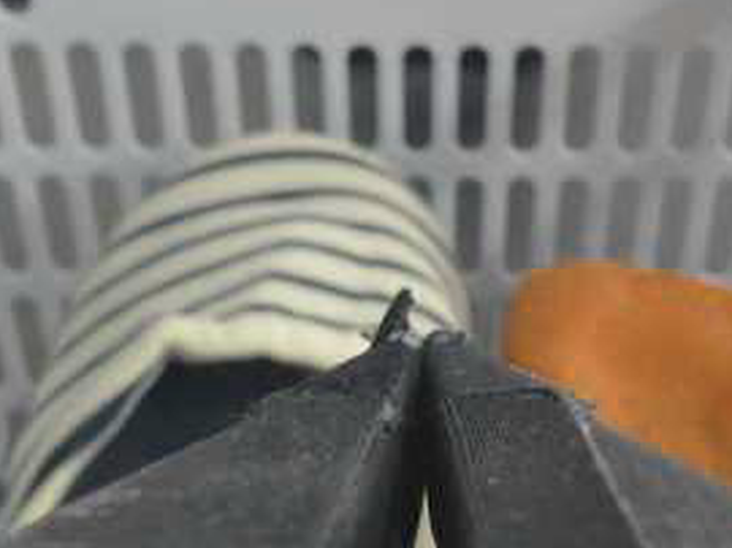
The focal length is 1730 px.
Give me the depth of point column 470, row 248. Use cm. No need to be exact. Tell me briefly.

Roughly 46 centimeters from the viewpoint.

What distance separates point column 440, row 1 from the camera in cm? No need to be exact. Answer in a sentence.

Its depth is about 40 centimeters.

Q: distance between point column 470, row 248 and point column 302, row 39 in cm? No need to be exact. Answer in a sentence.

My estimate is 8 centimeters.

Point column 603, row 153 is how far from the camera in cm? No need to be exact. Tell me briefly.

44 centimeters.

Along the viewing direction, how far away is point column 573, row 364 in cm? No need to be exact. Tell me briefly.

41 centimeters from the camera.

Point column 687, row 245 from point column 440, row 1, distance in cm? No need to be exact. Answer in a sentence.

I'd say 10 centimeters.

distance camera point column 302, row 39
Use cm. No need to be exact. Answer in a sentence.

It's about 41 centimeters away.

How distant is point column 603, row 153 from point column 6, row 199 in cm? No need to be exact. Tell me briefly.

About 15 centimeters.

